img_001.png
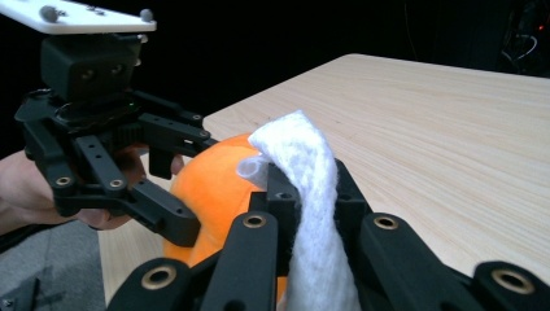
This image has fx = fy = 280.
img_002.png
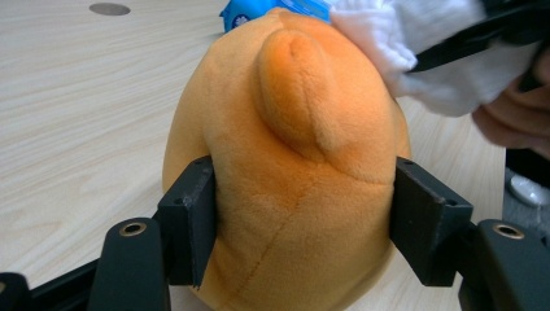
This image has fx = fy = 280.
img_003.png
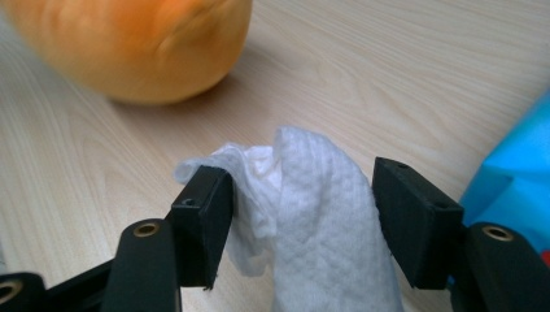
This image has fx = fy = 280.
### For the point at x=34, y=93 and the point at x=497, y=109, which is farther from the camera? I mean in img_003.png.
The point at x=34, y=93.

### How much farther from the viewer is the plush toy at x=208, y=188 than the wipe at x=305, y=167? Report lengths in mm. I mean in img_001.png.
39 millimeters.

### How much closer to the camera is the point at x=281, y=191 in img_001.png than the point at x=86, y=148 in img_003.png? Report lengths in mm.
125 millimeters.

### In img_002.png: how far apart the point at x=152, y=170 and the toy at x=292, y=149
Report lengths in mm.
156 millimeters.

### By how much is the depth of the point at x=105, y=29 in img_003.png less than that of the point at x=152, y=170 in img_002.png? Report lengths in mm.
67 millimeters.

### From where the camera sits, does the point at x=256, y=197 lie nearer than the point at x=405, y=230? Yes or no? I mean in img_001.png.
No.

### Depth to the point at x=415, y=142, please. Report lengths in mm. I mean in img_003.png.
181 millimeters.

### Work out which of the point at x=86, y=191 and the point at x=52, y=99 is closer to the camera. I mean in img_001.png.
The point at x=86, y=191.

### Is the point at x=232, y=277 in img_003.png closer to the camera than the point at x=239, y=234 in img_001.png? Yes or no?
No.

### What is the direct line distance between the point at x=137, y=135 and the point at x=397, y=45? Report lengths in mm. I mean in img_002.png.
199 millimeters.

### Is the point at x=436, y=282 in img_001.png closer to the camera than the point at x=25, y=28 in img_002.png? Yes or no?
Yes.

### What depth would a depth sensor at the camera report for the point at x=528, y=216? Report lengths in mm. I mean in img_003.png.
93 millimeters.

